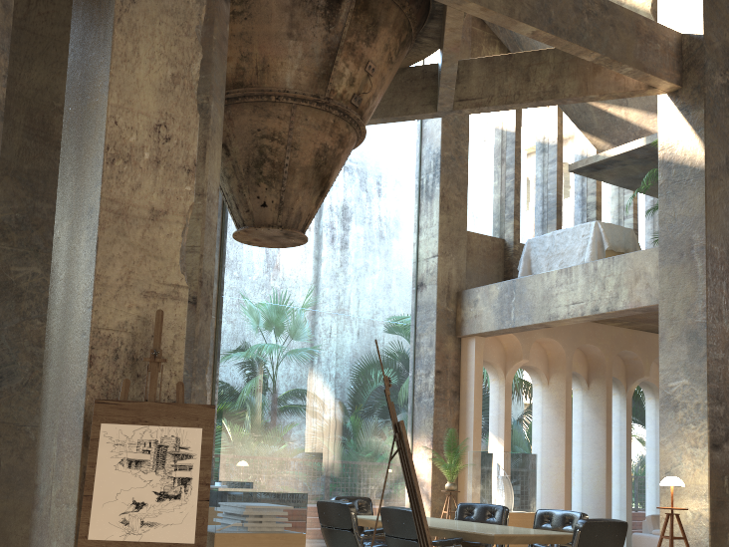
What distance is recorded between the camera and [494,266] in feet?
47.6

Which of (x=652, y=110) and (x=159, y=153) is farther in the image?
(x=652, y=110)

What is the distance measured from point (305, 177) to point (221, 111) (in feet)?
5.32

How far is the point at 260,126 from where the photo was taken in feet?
29.5

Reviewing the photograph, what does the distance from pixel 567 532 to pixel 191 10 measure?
242 inches

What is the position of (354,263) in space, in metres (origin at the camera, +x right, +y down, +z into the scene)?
(-0.71, -0.61, 57.34)

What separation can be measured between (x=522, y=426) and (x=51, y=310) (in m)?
52.1

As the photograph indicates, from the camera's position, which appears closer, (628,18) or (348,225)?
(628,18)

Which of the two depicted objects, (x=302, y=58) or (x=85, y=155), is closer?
(x=85, y=155)

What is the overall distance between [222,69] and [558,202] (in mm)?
8702

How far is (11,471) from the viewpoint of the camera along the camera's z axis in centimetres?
836

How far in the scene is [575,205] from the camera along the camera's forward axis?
55440 mm

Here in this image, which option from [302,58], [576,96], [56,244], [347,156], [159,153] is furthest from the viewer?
[576,96]

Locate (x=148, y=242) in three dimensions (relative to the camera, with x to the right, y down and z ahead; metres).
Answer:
(-1.37, -0.20, 5.53)

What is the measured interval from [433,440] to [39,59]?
25.0 ft

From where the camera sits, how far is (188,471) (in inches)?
189

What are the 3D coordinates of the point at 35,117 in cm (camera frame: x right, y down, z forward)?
(-331, -157, 881)

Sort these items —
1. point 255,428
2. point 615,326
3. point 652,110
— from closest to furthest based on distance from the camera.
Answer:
point 652,110 < point 615,326 < point 255,428

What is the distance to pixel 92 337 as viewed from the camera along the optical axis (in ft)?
17.1

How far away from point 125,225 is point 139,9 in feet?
4.71

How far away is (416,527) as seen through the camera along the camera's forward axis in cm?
605

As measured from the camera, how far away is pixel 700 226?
9958 mm

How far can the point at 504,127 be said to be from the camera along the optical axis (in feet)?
49.8
